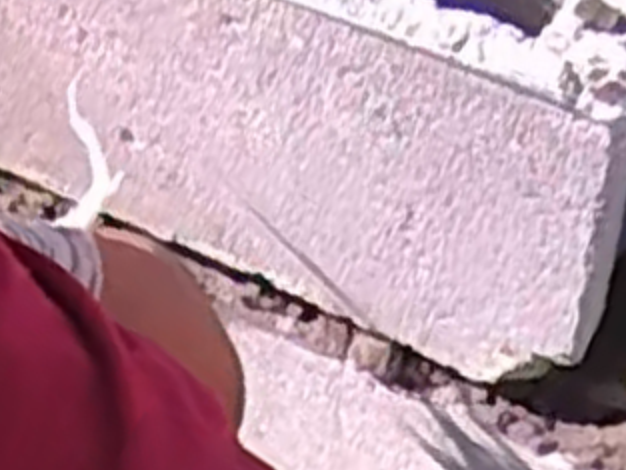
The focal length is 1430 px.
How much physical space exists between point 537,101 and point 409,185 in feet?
0.259

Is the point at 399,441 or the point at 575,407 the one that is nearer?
the point at 575,407

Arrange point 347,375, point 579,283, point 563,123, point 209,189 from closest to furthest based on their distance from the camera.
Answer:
point 563,123
point 579,283
point 209,189
point 347,375

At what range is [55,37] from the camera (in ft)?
2.019

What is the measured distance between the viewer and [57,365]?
17.26 inches

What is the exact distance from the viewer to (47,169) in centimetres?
70.8

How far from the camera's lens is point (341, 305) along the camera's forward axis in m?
0.652

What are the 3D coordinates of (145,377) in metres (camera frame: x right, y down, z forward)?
(-0.052, 0.044, 0.442)

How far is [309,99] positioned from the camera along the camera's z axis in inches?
21.75

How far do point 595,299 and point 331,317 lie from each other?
0.148 meters

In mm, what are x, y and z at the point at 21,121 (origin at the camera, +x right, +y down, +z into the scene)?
(-141, -55, 687)

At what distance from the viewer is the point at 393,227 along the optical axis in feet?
1.934

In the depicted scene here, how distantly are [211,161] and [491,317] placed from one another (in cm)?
13.6

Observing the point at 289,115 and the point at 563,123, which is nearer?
the point at 563,123

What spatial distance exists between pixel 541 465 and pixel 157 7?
0.279 m

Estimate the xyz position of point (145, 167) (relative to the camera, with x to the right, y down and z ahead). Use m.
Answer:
(-0.077, -0.031, 0.652)

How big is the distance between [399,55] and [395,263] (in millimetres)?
118

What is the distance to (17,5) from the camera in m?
0.610

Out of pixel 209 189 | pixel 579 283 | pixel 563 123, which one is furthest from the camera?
pixel 209 189

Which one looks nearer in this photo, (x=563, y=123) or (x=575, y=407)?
(x=563, y=123)

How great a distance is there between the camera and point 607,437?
0.644m

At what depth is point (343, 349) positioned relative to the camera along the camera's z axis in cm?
68.8
